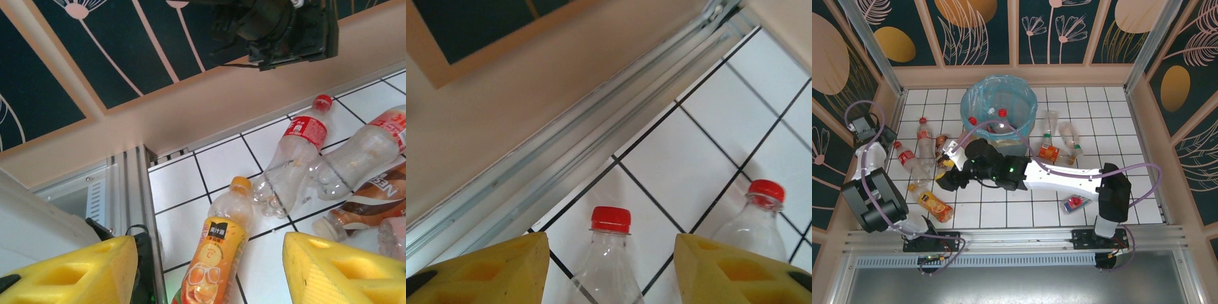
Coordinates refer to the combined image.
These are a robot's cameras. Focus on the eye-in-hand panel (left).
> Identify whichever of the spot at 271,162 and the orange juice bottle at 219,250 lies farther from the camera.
spot at 271,162
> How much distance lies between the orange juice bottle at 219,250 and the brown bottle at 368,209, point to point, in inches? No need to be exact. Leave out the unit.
7
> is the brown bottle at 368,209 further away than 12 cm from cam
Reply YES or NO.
YES
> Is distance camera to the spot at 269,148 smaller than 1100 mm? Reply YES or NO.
YES
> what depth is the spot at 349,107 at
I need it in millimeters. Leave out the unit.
468
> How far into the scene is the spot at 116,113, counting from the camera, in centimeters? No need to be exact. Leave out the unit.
49
